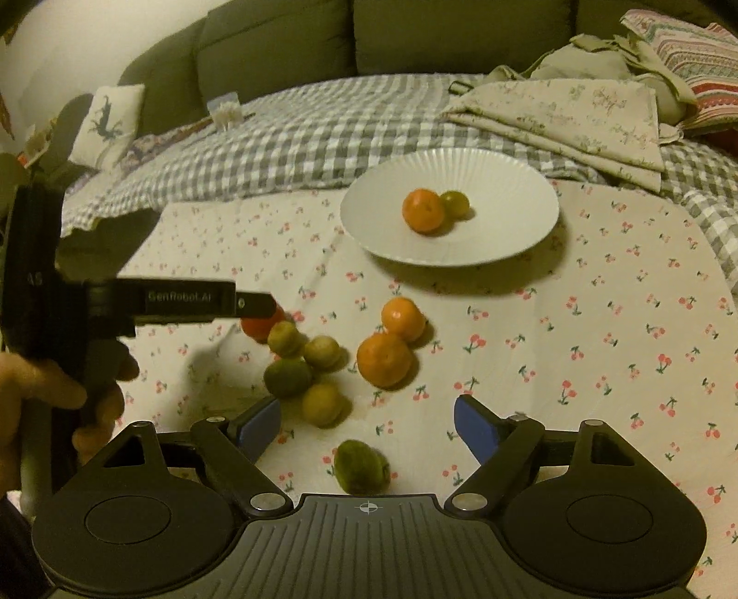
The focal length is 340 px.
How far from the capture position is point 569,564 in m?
0.036

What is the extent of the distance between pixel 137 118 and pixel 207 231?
1011 mm

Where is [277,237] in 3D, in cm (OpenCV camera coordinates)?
(-11.1, -9.6, 39.0)

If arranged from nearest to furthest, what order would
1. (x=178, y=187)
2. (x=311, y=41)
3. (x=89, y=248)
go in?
(x=178, y=187) → (x=311, y=41) → (x=89, y=248)

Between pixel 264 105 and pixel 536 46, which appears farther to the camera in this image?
pixel 264 105

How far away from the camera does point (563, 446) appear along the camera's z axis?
78mm

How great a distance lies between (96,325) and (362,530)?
16.7cm

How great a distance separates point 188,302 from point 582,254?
31.7 cm

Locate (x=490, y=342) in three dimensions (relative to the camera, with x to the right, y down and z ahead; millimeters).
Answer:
(87, 17, 242)

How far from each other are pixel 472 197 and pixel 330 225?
0.531 feet

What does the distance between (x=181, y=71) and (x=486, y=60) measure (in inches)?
40.07

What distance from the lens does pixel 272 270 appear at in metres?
0.350

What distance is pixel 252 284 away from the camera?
0.345 metres

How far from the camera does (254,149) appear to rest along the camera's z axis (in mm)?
467

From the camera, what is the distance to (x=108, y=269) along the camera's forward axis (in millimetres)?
829

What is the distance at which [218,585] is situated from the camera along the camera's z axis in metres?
0.035

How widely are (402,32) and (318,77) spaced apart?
26.7cm

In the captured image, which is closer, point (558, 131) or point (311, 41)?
point (558, 131)

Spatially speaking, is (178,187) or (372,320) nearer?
(372,320)

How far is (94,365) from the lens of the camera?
14.1cm

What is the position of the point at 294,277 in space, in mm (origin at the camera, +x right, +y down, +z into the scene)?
(-75, -41, 332)

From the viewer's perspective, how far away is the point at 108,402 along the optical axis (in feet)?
0.494

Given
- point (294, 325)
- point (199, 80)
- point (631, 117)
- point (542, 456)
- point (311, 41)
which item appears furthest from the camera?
point (199, 80)
